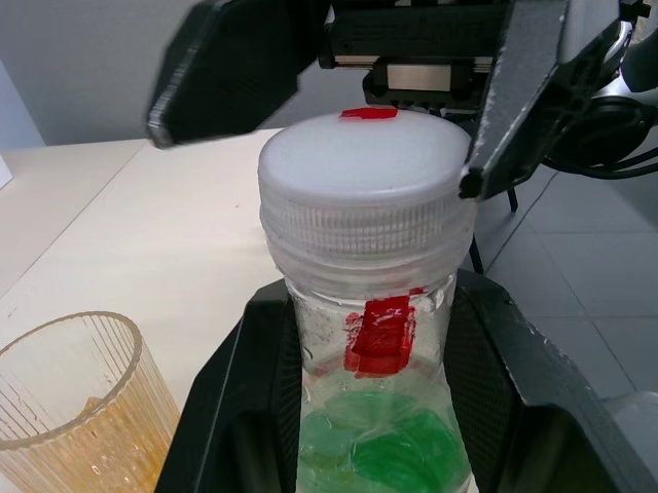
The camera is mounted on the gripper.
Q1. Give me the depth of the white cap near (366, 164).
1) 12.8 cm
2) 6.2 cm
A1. 2)

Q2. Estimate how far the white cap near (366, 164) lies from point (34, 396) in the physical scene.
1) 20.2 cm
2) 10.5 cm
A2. 1)

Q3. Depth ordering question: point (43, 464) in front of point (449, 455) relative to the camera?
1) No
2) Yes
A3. 1)

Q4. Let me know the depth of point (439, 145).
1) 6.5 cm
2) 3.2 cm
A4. 1)

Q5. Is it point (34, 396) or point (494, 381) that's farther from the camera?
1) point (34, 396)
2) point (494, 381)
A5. 1)

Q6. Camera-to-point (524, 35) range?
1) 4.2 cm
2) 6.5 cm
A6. 2)

